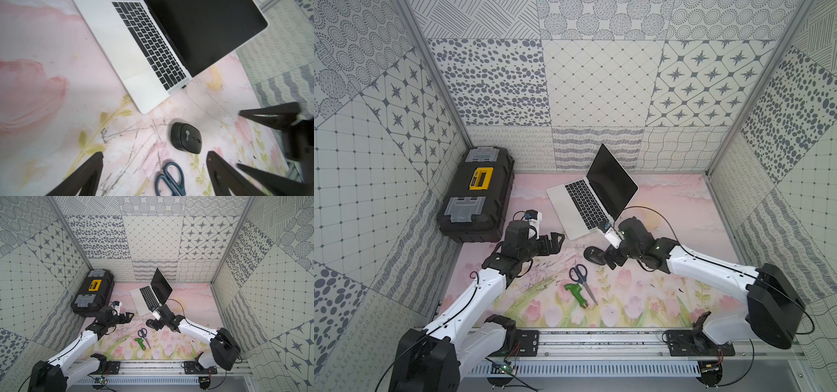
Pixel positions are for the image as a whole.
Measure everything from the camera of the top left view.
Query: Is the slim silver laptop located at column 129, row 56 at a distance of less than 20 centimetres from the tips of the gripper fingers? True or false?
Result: False.
